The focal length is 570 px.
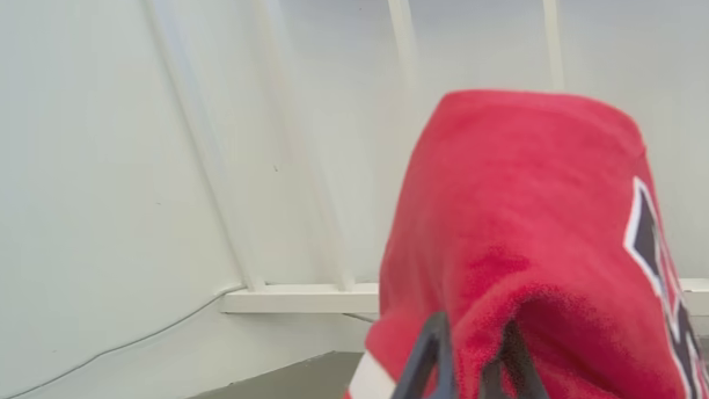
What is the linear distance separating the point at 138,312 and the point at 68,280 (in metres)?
0.115

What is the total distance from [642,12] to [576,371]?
861mm

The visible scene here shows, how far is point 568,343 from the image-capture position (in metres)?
0.089

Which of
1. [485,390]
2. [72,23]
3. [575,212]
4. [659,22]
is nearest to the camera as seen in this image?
[485,390]

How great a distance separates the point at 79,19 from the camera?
36.26 inches

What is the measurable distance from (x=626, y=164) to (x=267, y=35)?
0.800m

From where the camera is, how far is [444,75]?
0.982 m

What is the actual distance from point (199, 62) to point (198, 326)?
44.7 centimetres

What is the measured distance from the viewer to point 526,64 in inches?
35.82

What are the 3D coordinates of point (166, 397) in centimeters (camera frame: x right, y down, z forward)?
(-34.1, 36.2, 106.1)

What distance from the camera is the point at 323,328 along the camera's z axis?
3.651ft

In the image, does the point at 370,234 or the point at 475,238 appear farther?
the point at 370,234

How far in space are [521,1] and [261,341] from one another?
2.435 ft

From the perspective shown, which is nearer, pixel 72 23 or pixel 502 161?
pixel 502 161

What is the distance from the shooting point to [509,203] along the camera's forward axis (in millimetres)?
98

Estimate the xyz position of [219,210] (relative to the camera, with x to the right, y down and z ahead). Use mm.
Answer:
(-222, 22, 1016)

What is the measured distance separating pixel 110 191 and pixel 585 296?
3.200ft

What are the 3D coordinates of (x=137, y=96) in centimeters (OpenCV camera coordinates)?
(-32.4, -15.1, 95.6)

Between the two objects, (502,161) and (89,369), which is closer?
(502,161)

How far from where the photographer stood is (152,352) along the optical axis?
103.6cm

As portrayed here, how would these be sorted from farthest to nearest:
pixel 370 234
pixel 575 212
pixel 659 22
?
pixel 370 234 → pixel 659 22 → pixel 575 212

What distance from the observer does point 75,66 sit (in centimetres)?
92.9

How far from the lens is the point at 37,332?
0.978 m
